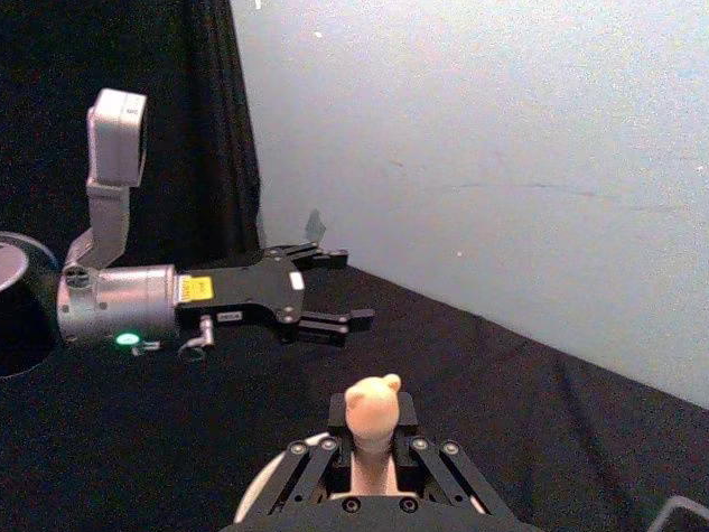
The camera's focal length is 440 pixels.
> Which is further off, the spot at x=571, y=226 or the spot at x=302, y=171?
the spot at x=302, y=171
> Which is further off, the spot at x=549, y=78 or the spot at x=277, y=169?
the spot at x=277, y=169
> Which is further off, the spot at x=417, y=155 or the spot at x=679, y=279?
the spot at x=417, y=155
> Distance from the spot at x=417, y=155 to the spot at x=277, y=169?
roughly 37.5 cm
